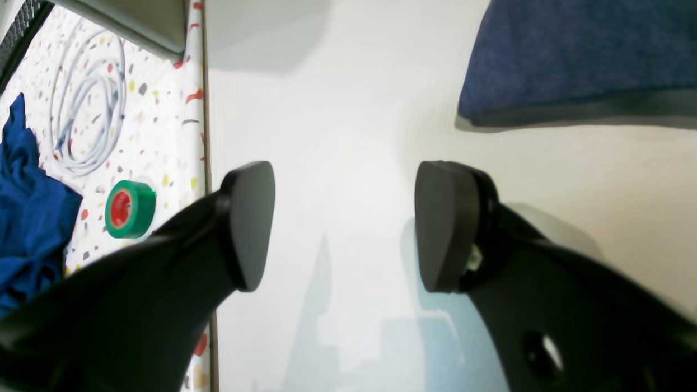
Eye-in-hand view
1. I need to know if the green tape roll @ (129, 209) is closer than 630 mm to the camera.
Yes
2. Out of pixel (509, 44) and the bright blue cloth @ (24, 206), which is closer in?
Pixel (509, 44)
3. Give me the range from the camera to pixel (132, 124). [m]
Roughly 0.317 m
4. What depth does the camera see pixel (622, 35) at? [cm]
Roughly 11.4 cm
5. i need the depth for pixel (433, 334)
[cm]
Roughly 15.4 cm
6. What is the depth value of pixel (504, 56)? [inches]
Roughly 5.5 in
